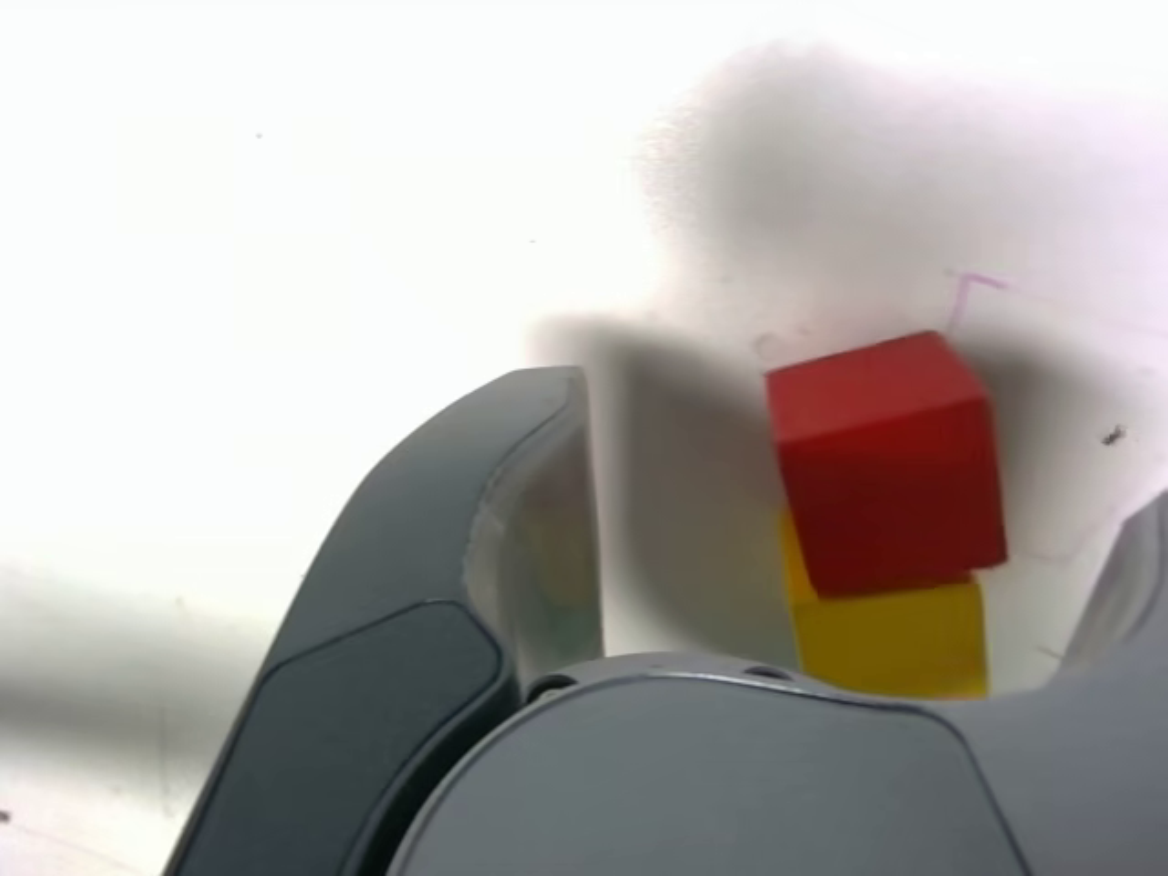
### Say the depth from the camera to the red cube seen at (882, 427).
13.3 cm

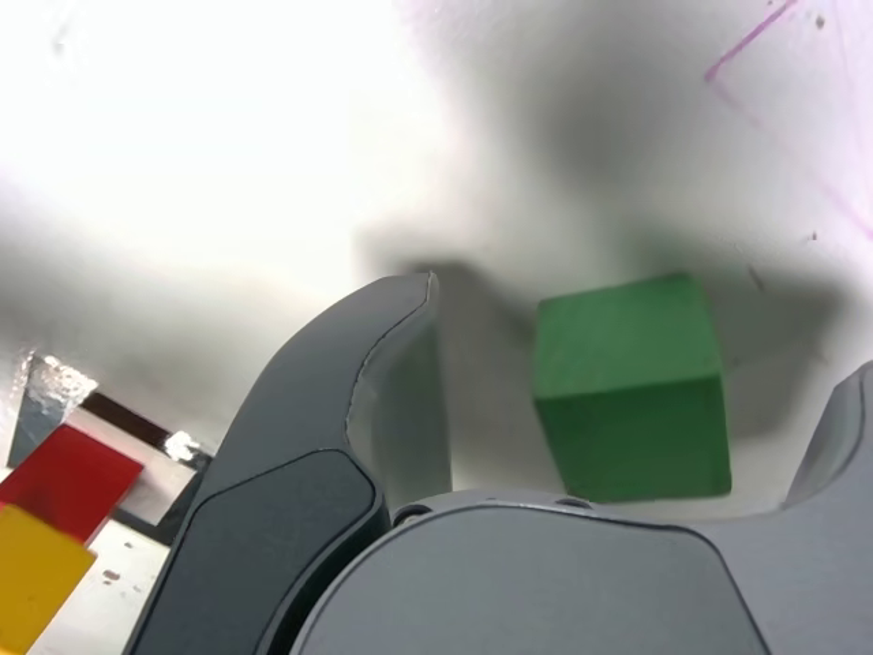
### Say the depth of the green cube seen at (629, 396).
11.4 cm

